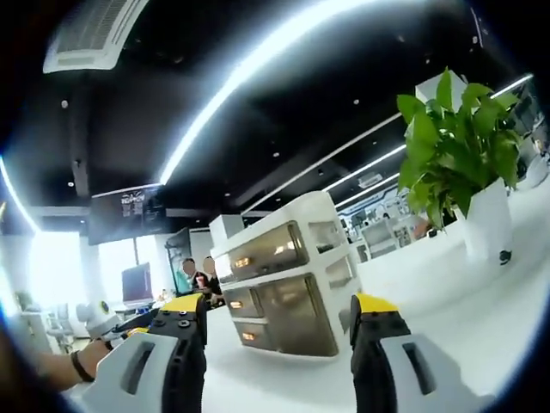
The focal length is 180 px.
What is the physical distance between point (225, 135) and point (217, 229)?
2.860 meters

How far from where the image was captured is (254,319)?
274 mm

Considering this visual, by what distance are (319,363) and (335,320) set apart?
7.1cm

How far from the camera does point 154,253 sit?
11.354 feet

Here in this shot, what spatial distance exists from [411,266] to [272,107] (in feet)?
7.891

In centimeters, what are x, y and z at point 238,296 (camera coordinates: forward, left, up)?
(29.9, 7.2, -15.1)

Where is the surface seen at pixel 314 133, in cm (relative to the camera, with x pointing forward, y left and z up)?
(285.0, -61.1, 135.1)

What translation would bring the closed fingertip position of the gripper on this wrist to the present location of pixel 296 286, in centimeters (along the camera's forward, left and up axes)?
(9.6, -1.3, -4.1)

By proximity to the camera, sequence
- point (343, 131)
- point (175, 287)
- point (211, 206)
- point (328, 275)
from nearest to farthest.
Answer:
point (328, 275), point (175, 287), point (343, 131), point (211, 206)

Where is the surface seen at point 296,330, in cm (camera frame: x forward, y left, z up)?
(22.2, -2.7, -17.0)

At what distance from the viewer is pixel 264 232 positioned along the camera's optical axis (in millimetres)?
260

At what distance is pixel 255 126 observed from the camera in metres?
2.409

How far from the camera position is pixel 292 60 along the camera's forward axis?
1538 millimetres

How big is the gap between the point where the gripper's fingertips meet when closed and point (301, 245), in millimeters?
100

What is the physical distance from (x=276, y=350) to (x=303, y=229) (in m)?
0.217

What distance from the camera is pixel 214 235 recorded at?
469.7 centimetres

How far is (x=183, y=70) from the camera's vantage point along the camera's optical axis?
1223 mm

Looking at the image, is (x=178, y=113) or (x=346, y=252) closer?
(x=346, y=252)

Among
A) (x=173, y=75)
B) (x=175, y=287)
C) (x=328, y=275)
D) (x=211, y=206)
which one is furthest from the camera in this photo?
(x=211, y=206)

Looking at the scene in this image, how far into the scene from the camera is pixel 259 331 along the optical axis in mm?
269

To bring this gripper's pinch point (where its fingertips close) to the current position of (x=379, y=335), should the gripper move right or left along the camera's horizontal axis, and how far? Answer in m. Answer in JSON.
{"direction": "right", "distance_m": 0.033}

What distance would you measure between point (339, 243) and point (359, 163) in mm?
4454

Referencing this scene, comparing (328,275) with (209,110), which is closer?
(328,275)

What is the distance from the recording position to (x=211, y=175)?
3.104 metres

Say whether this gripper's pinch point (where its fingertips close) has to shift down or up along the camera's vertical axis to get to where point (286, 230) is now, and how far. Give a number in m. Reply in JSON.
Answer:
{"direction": "up", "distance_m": 0.033}

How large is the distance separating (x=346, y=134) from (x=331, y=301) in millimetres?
3453
